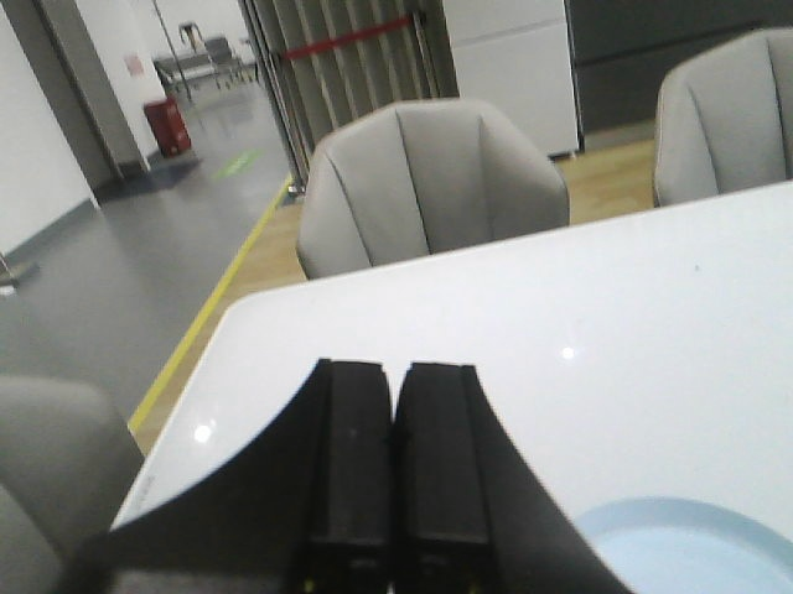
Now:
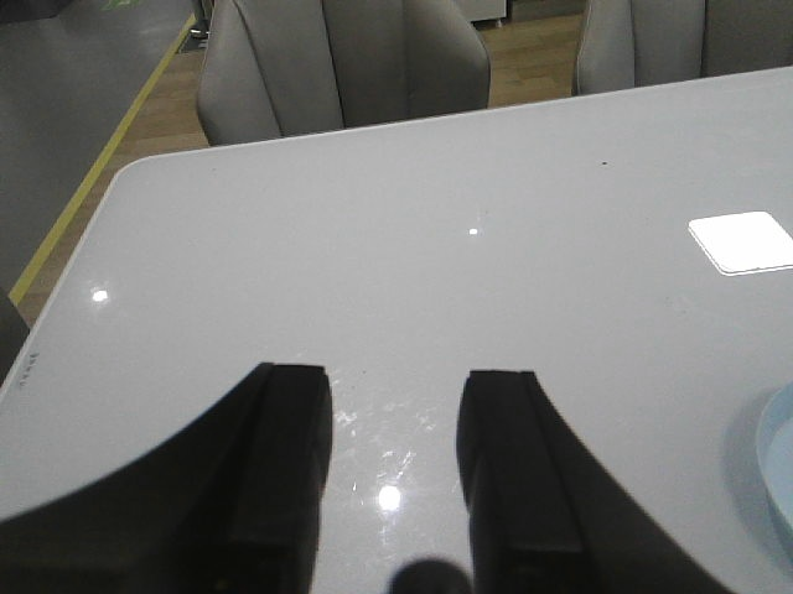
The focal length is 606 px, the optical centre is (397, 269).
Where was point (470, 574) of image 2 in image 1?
out of view
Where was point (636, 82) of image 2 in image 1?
[719, 190]
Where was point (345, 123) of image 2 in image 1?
[430, 250]
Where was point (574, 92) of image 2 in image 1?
[655, 205]
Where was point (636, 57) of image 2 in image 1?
[715, 169]
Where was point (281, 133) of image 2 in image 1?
[372, 264]
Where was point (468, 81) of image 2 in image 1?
[548, 205]
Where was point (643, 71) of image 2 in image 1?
[725, 179]
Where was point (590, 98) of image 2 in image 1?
[675, 210]
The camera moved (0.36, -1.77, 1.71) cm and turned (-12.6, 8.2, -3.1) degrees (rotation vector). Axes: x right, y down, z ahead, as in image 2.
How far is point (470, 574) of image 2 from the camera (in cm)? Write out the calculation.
In image 1: out of view, so can't triangulate
Depth ~ 37.8 cm
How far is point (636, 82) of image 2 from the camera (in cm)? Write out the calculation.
In image 1: (719, 190)
Lens distortion: small
With the camera's turn undone = (719, 190) rotated by (12.6, -8.2, 3.1) degrees = (635, 73)
Parallax in y = 73 - 82 = -9 px, too small to triangulate
Depth ~ 98.2 cm
